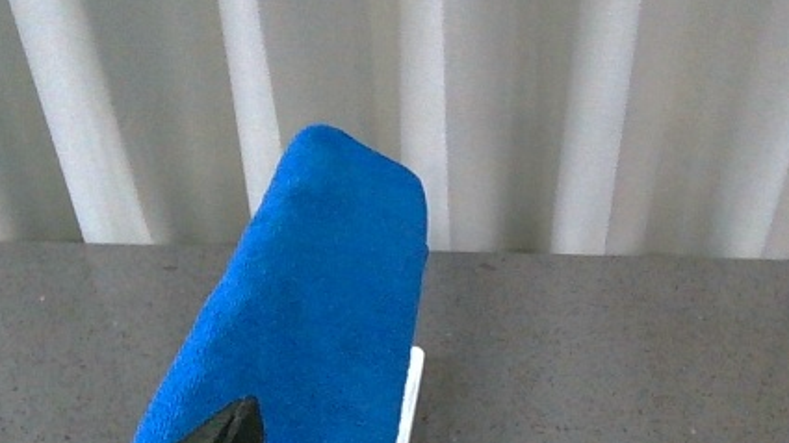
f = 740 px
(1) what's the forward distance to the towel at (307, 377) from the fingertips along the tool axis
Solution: 6.0 inches.
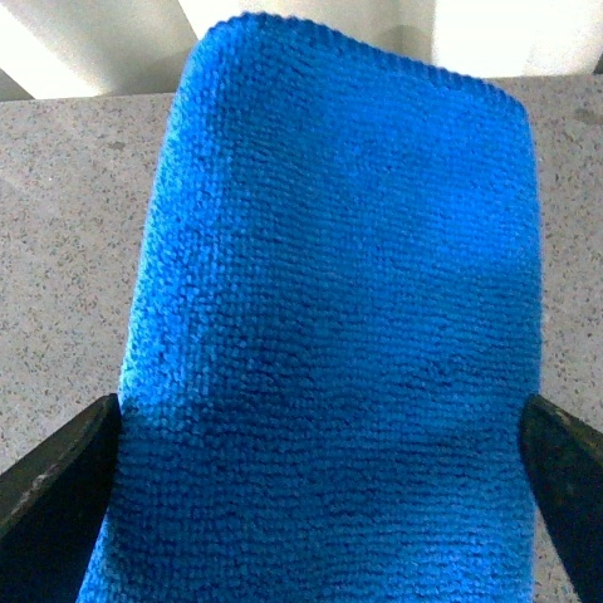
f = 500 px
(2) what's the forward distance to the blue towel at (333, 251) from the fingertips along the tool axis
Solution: 0.8 inches.
